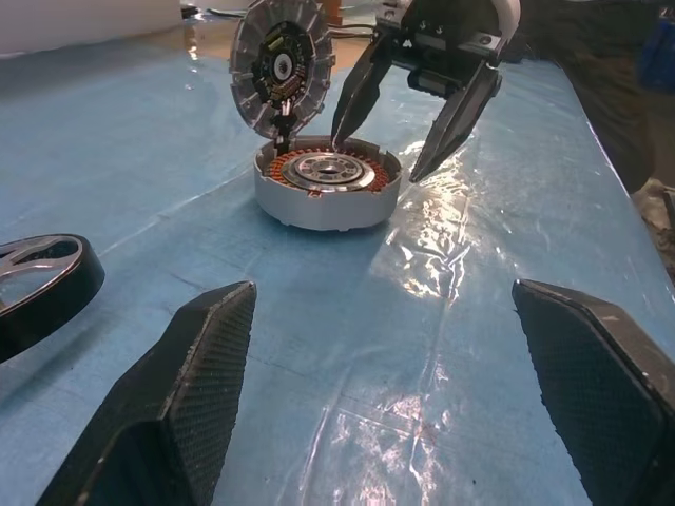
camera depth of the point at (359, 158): 28.0 centimetres.
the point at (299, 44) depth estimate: 26.4 centimetres.
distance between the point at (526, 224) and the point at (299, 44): 19.1 centimetres.
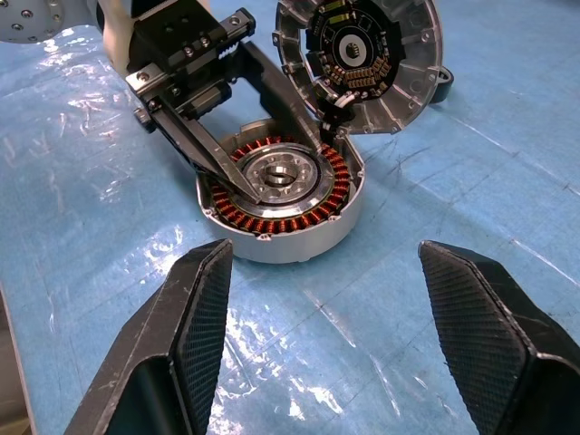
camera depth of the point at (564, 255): 18.9 centimetres.
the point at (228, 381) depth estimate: 15.7 centimetres.
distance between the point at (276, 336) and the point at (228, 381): 2.9 centimetres.
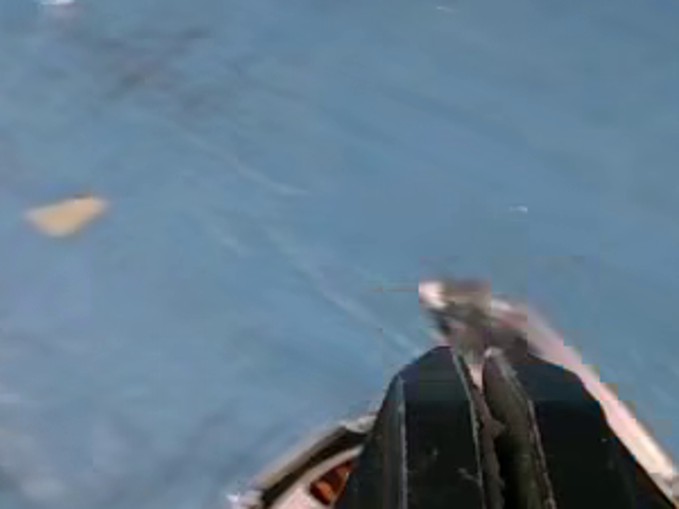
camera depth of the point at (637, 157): 32.1 centimetres.
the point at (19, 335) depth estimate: 32.2 centimetres.
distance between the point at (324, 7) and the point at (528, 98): 12.3 centimetres.
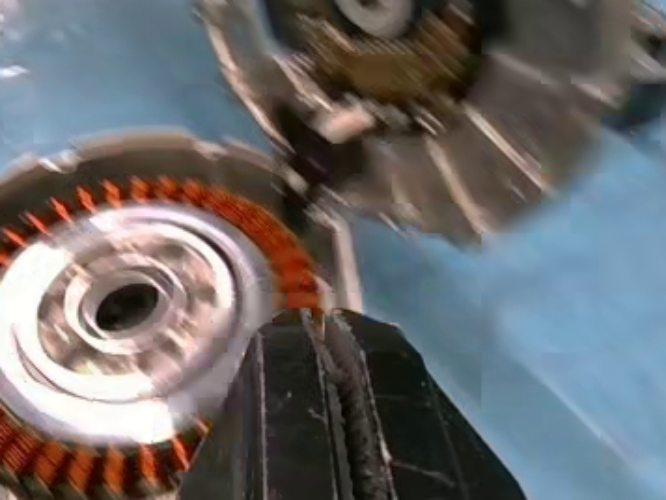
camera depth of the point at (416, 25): 12.5 centimetres.
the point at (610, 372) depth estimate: 17.3 centimetres.
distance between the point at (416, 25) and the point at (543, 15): 2.4 centimetres.
